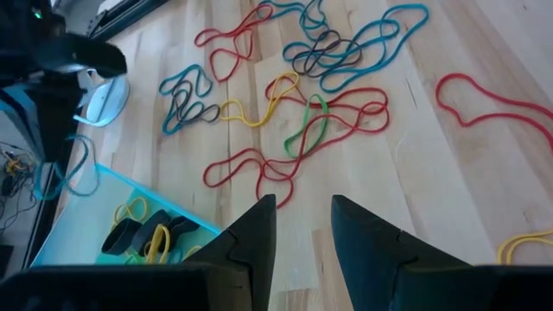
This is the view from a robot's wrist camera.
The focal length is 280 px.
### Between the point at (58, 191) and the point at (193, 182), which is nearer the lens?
The point at (193, 182)

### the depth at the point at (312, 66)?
332 mm

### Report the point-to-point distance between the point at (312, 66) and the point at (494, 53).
175 mm

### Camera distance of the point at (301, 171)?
288 mm

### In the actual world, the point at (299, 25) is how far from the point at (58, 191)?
487 mm

